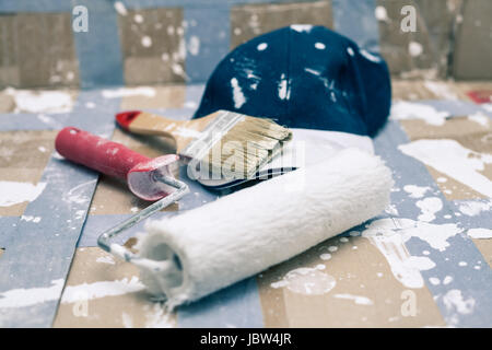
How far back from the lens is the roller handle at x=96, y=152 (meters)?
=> The roller handle at x=96, y=152 sits about 0.848 meters away.
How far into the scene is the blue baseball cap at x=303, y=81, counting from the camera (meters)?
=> 0.890 meters.
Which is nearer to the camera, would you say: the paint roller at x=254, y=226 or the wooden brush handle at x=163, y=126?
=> The paint roller is the nearer one.
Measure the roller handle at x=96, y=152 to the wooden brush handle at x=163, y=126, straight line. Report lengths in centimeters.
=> Estimated: 8.6 centimeters.
